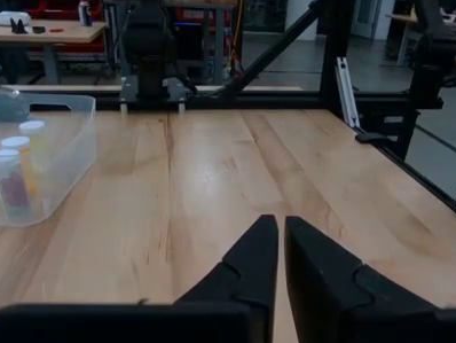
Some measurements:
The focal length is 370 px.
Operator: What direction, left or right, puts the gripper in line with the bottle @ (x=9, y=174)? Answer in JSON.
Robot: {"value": "left"}
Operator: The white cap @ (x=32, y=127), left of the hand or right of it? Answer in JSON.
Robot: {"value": "left"}
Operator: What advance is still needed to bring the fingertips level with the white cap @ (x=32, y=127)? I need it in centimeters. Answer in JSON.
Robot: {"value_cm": 32.5}
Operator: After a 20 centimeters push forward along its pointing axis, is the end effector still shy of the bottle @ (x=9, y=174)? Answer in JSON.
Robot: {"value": true}
